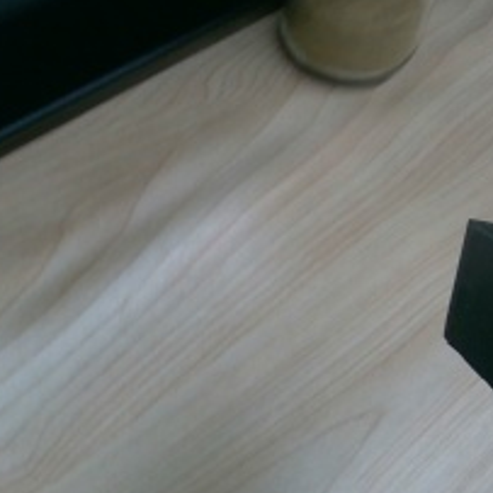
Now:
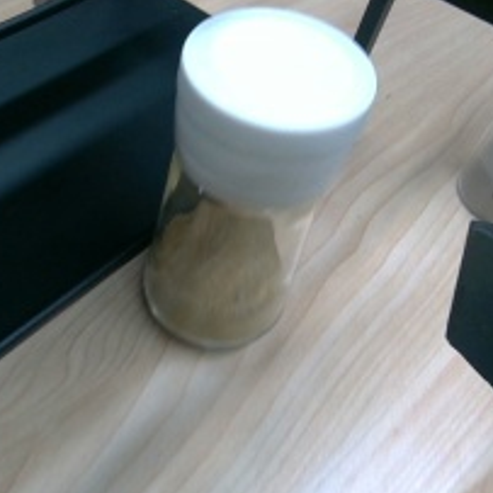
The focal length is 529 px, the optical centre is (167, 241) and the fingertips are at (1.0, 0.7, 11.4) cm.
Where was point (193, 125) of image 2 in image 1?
out of view
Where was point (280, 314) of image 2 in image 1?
[412, 55]
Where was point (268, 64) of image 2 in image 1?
out of view
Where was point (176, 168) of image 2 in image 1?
out of view
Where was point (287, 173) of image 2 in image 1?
out of view
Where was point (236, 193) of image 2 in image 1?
out of view
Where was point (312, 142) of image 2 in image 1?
out of view
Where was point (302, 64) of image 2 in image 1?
out of view
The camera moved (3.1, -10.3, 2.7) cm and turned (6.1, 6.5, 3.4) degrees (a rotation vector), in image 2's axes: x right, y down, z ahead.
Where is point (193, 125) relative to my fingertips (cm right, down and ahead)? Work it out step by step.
Same point in image 1: out of view, so can't triangulate
Depth ≈ 16.3 cm
Right of the camera = (x - centre x) × depth / focal length = (193 - 167) × 16.3 / 529 = 0.8 cm
Down from the camera = (y - centre y) × depth / focal length = (125 - 241) × 16.3 / 529 = -3.6 cm
Offset = (right, down, depth) - fingertips = (0.8, -3.6, 16.3) - (1.0, 0.7, 11.4) = (-0.2, -4.3, 4.9) cm
If I closed now, would that point be between the fingertips? no
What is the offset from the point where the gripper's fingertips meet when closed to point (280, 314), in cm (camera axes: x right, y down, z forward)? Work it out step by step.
Same point in image 1: (412, 55)
Lens distortion: small
Without the rotation = (412, 55) rotated by (-6.1, -6.5, -3.4) degrees = (327, 111)
Parallax in y = 111 - 314 = -203 px
Pixels from centre = 111 - 241 = -130 px
Depth = (focal length × move down - pixels from centre × move ahead) / parallax = (529 × (-10.3) - (-130) × 2.7) / (-203) = (-5448.7 - (-351)) / (-203) = -5097.7 / (-203) = 25.1 cm
Right of the camera = (x - centre x) × depth / focal length = (280 - 167) × 25.1 / 529 = 5.4 cm
Down from the camera = (y - centre y) × depth / focal length = (314 - 241) × 25.1 / 529 = 3.5 cm
Offset = (right, down, depth) - fingertips = (5.4, 3.5, 25.1) - (1.0, 0.7, 11.4) = (4.4, 2.8, 13.7) cm
If I closed now, would that point be between the fingertips? no
